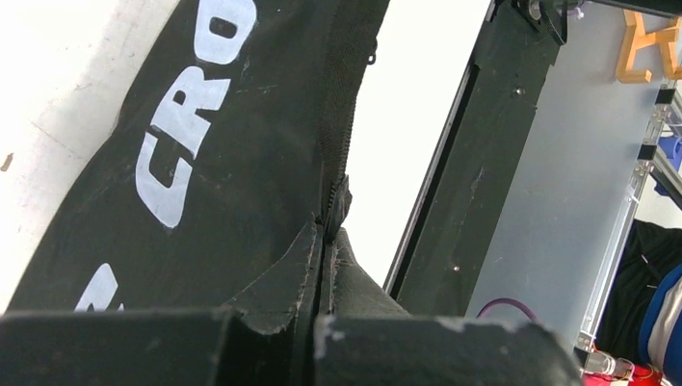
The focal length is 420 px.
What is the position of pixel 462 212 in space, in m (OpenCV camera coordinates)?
(0.151, 0.024, 0.515)

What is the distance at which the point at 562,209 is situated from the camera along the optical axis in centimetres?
66.3

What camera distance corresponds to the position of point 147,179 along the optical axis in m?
0.268

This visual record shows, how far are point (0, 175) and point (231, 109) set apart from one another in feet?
0.484

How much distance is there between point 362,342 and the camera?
0.107 feet

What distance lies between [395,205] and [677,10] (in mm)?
292

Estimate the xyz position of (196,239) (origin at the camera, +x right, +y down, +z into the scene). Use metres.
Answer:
(-0.086, 0.027, 0.248)

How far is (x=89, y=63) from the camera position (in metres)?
0.267

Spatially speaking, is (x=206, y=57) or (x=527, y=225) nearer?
(x=206, y=57)

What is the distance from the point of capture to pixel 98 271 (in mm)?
269

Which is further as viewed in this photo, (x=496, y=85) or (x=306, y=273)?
(x=496, y=85)

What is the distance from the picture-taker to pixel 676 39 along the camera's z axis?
77.1 cm

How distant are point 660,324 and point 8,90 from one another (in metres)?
1.205

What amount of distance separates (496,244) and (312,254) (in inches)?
20.11

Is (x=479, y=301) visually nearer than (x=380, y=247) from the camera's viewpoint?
No

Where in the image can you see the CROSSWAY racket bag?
(251,152)

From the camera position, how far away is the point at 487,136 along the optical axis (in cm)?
51.9

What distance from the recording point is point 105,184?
0.272 m
